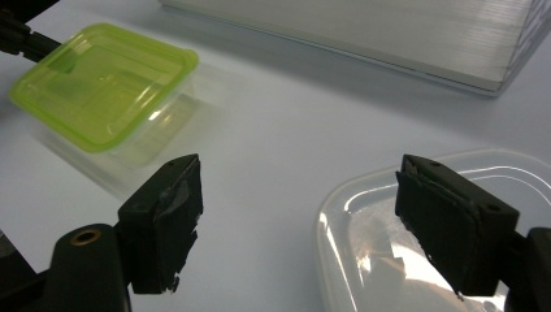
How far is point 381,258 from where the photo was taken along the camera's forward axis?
0.572 ft

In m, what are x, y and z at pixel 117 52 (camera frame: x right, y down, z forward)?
(-0.148, -0.097, 0.263)

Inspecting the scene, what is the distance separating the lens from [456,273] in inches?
2.79

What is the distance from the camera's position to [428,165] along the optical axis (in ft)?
0.285

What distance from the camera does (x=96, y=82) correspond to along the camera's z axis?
0.249 metres

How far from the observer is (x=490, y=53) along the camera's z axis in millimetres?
223

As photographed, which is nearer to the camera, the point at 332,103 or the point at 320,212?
the point at 320,212

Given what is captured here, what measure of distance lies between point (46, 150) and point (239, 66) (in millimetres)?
205

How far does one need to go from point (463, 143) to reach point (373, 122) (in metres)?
0.064

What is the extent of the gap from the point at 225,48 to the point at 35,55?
0.190 meters

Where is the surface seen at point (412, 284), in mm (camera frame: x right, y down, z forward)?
(80, 75, 164)

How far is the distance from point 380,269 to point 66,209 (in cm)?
24.5

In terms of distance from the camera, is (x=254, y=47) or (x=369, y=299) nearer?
(x=369, y=299)

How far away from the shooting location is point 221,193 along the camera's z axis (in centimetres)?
21.7

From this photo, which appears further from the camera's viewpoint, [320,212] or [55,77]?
[55,77]

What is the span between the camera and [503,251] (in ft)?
0.214

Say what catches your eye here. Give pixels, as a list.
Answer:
- clear lid [390,254]

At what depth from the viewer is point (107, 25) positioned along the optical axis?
0.899 feet
